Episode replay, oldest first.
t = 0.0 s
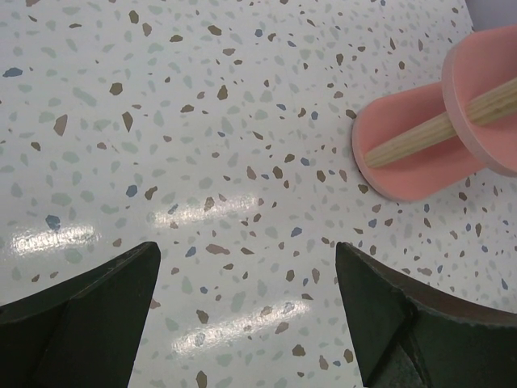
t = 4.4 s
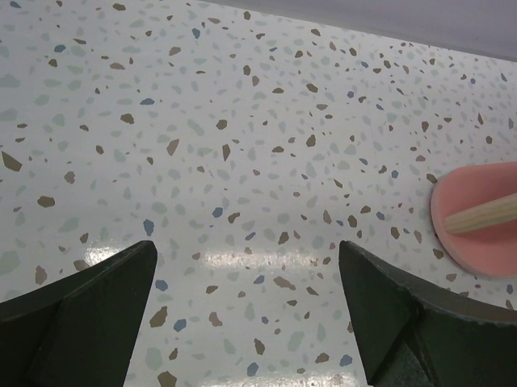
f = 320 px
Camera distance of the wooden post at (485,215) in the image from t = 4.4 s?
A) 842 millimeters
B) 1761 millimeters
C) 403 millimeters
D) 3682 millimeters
C) 403 millimeters
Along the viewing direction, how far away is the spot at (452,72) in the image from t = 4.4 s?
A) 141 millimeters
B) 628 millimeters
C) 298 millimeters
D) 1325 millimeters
B) 628 millimeters
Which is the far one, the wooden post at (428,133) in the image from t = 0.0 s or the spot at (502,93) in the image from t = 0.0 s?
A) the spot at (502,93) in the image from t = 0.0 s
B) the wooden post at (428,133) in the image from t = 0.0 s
B) the wooden post at (428,133) in the image from t = 0.0 s
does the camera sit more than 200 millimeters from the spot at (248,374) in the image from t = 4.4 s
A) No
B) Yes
B) Yes
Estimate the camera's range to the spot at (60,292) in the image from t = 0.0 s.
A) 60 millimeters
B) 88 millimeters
B) 88 millimeters
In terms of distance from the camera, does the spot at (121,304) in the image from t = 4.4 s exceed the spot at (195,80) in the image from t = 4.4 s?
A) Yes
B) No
B) No
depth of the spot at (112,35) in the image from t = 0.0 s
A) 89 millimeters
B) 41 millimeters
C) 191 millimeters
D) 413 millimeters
D) 413 millimeters
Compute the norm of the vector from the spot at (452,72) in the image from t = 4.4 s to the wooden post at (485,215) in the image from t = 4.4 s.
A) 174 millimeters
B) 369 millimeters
B) 369 millimeters
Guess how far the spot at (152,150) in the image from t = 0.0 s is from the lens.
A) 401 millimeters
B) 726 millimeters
A) 401 millimeters
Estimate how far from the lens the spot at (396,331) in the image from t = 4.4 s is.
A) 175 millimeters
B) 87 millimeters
B) 87 millimeters
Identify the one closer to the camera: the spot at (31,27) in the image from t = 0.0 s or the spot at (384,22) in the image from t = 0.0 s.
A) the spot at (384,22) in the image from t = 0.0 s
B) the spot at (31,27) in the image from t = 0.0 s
B) the spot at (31,27) in the image from t = 0.0 s
